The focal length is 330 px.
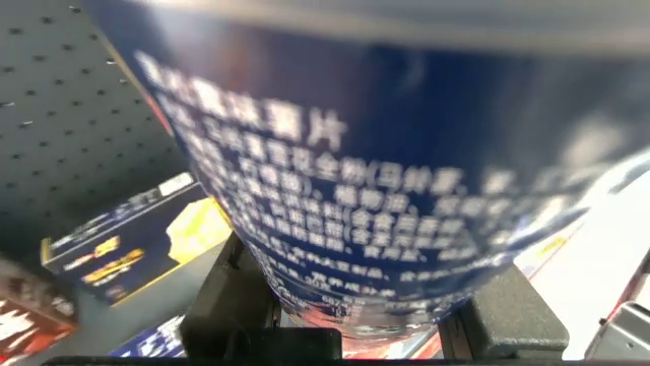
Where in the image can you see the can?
(367, 174)

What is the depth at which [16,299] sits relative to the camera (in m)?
0.283

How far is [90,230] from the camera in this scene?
292mm

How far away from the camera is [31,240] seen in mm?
339

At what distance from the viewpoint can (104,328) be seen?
33.1 cm

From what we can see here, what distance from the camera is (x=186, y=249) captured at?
1.173 ft

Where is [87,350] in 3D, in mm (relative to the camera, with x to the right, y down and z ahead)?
(-228, 157, 320)

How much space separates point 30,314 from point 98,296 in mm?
51

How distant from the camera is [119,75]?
303 millimetres

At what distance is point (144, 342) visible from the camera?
0.837 feet

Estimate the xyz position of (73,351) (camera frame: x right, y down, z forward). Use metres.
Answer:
(-0.242, 0.158, 0.321)

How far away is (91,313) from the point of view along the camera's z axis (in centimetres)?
33.9
